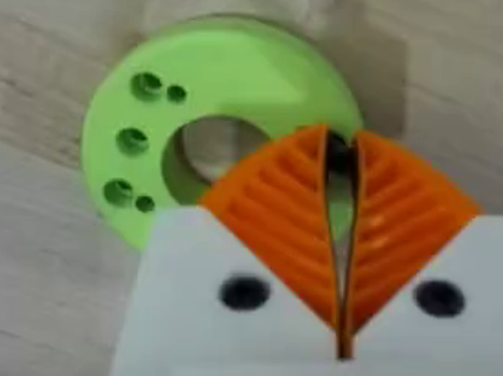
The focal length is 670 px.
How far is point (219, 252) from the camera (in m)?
0.150
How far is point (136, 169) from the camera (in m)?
0.209
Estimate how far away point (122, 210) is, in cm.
22.1
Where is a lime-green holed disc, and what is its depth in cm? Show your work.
Pixel: (167, 125)
Edge pixels: (83, 176), (317, 49)
Size in the image = √((317 - 83)² + (176 - 49)²) = 266 px
True size ≈ 8.3 cm
Distance = focal length × true size / size in the image = 670 × 8.3 / 266 = 20.9 cm
